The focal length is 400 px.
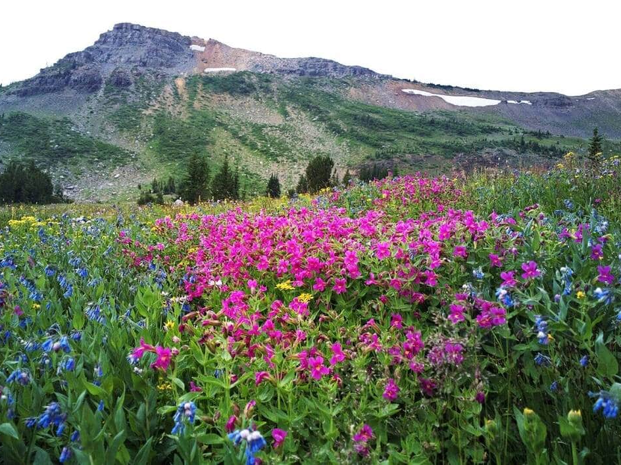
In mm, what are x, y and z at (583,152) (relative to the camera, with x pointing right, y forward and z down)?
(7881, 12561, -2342)

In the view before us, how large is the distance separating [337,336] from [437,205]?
5502 mm

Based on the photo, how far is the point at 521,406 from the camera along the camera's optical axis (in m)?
2.75

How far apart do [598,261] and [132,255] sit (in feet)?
17.0

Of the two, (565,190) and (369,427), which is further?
(565,190)

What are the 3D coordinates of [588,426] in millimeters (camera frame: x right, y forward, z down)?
(1546, 2425, 1092)

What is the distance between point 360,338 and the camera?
2.88 meters

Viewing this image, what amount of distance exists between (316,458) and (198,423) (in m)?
0.73

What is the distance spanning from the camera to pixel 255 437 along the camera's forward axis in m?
1.46

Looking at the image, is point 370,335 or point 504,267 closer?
point 370,335

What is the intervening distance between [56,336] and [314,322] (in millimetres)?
2236

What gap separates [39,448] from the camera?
73.6 inches

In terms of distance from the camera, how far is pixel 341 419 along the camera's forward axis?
2443mm

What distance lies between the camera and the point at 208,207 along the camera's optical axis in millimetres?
12045

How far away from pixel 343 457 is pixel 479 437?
1.44 m

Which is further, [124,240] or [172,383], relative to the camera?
[124,240]

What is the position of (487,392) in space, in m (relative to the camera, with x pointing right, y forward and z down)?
(1.13, 2.73, 1.04)

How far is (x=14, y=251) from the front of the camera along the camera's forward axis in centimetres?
527

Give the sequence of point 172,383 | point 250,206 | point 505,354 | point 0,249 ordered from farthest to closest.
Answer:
point 250,206, point 0,249, point 505,354, point 172,383

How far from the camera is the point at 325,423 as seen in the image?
228 cm

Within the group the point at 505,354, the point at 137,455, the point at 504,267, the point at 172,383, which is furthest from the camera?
the point at 504,267

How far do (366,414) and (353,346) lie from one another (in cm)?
61

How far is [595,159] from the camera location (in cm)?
936
